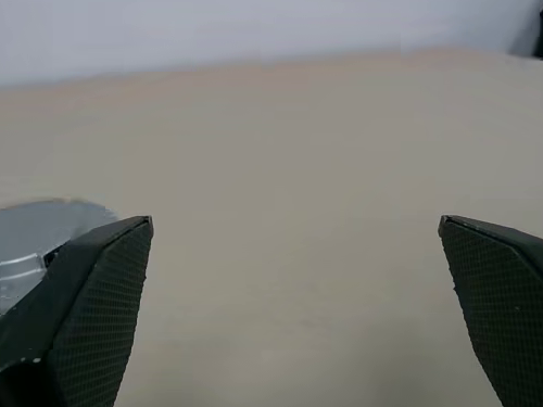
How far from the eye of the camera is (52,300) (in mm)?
62

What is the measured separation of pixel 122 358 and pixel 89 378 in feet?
0.05

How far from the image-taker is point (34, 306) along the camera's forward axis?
2.41 inches

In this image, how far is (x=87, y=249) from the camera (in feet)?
0.24

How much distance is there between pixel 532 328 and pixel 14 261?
17.9 centimetres

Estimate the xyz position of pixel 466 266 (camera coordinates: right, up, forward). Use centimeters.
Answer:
(4.2, -1.4, 9.2)

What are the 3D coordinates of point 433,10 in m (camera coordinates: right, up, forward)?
(0.345, 0.411, 0.891)

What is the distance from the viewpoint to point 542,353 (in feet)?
0.22

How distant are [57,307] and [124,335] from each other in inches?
0.93

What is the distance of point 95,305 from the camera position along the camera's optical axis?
6.7cm

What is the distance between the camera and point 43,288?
65 millimetres

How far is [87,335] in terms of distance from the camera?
6.4cm

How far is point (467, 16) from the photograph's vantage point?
0.92 m

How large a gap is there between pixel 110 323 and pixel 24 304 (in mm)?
16

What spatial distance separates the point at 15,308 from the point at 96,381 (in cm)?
1.7

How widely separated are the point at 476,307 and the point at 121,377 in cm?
7.2

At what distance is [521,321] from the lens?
0.07m

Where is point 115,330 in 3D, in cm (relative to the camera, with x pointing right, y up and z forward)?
(-2.8, -2.3, 7.6)
